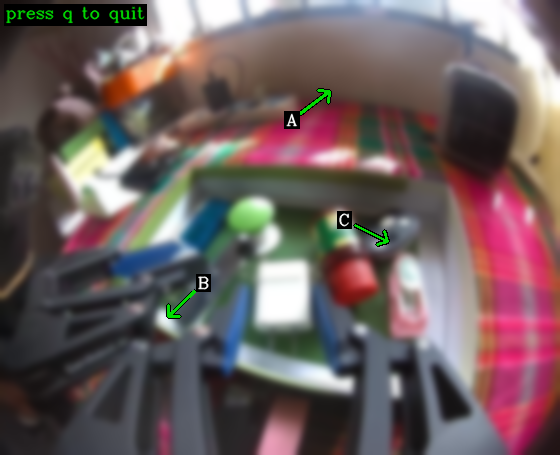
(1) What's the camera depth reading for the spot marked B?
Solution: 14.0 cm
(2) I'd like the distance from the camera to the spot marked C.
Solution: 12.6 cm
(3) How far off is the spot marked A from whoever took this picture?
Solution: 36.9 cm
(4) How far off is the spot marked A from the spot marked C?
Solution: 39.1 cm
